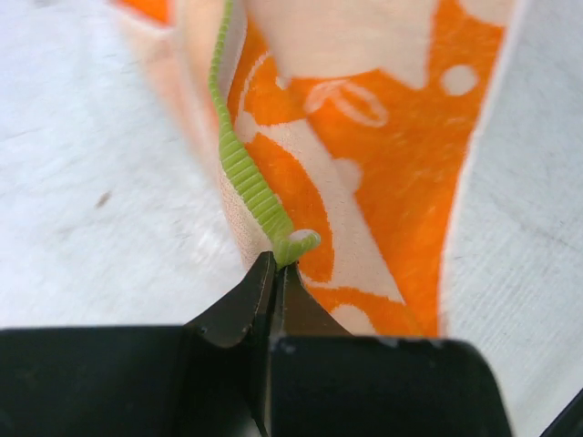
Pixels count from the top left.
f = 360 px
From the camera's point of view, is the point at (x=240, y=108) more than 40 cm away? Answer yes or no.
no

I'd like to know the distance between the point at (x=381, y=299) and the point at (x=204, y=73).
about 18.1 cm

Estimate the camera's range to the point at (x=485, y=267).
about 23.6 cm

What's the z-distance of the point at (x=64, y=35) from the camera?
about 22.0 cm

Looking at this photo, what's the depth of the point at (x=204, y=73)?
about 21.5 cm

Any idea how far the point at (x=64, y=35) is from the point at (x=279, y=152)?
about 15.3 cm

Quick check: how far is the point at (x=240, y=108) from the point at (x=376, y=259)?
about 12.7 cm

